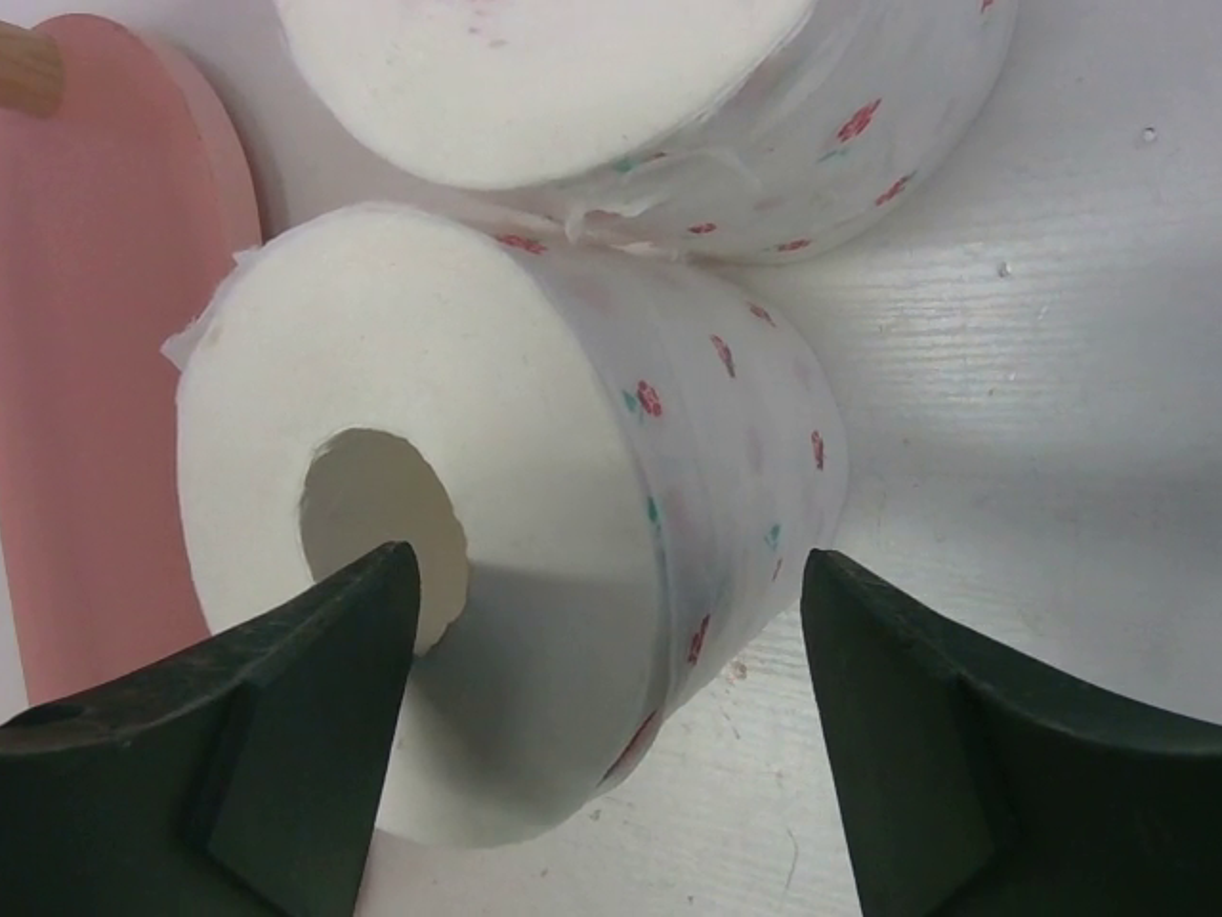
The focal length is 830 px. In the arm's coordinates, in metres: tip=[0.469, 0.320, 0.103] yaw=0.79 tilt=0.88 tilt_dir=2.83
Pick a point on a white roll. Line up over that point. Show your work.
White roll: at (718, 128)
Going straight down, the gripper lands at: (608, 558)
Offset right in the picture ≈ 0.027 m
Offset up in the picture ≈ 0.066 m
Picture right, in the arm's axes = (cos(yaw), sin(yaw)) = (cos(0.79), sin(0.79)) = (0.704, 0.710)
Picture up, in the arm's axes = (-sin(yaw), cos(yaw)) = (-0.710, 0.704)
Move = offset right · picture right + offset up · picture up = 0.027 · (0.704, 0.710) + 0.066 · (-0.710, 0.704) = (-0.028, 0.066) m
New position = tip + move = (0.469, 0.320) + (-0.028, 0.066) = (0.441, 0.386) m
Distance to move = √((-0.028)² + 0.066²) = 0.072 m
Lined up to begin with (within 0.02 m)? 0.072 ≥ 0.02, so no
